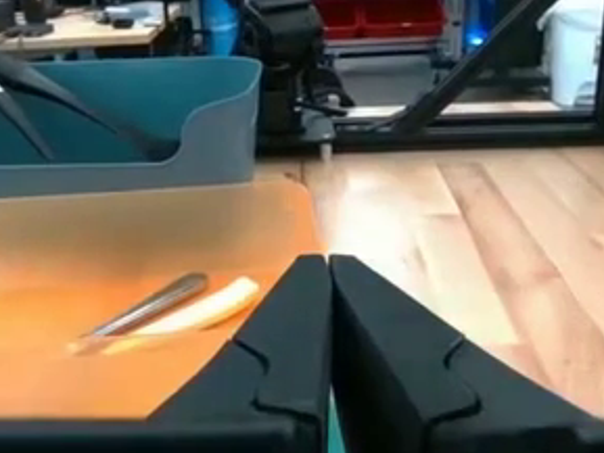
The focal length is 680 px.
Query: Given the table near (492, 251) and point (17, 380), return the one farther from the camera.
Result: The table near (492, 251)
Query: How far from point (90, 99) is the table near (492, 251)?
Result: 15.6 inches
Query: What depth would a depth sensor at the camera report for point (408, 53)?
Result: 154.0 inches
